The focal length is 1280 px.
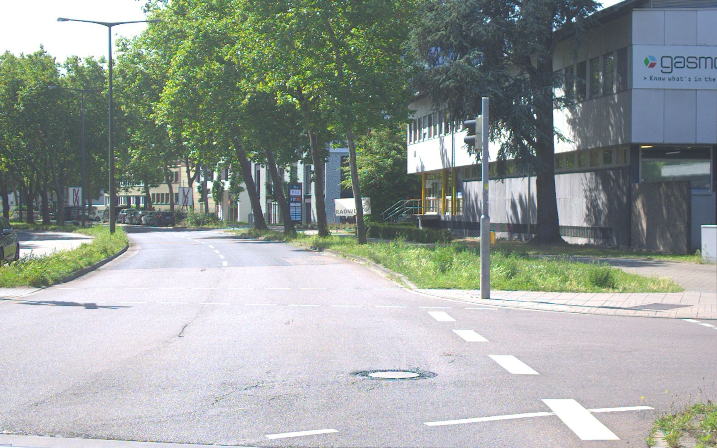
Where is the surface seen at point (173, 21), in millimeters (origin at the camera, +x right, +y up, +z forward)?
(-9902, 10704, 69481)

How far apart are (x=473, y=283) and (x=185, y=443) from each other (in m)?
15.7

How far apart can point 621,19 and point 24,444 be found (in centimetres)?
4155

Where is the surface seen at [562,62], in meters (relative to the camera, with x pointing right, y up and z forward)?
(7.63, 5.76, 47.25)

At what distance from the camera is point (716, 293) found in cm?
2336

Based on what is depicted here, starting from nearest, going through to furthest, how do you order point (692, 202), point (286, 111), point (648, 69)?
point (692, 202) → point (648, 69) → point (286, 111)

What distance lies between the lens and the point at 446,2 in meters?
47.5

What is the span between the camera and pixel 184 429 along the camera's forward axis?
28.9 ft

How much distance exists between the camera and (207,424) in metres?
8.87

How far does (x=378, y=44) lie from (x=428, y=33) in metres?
3.30

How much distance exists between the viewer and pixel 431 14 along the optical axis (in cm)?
4894

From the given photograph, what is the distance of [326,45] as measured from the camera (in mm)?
43563

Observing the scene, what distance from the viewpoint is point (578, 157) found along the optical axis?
177 feet

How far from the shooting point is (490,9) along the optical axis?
43.8m

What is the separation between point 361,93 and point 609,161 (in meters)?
13.2

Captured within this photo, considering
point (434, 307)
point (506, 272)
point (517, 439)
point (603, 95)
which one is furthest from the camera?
point (603, 95)

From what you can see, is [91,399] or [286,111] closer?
[91,399]

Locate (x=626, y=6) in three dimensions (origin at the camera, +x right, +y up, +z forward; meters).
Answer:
(9.32, 7.29, 44.11)

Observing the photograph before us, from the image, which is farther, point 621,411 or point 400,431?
point 621,411

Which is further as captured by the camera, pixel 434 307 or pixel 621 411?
pixel 434 307

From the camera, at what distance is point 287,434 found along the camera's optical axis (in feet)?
28.5

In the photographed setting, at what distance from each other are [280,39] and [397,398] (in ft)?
110

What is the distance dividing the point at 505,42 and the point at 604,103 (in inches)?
203
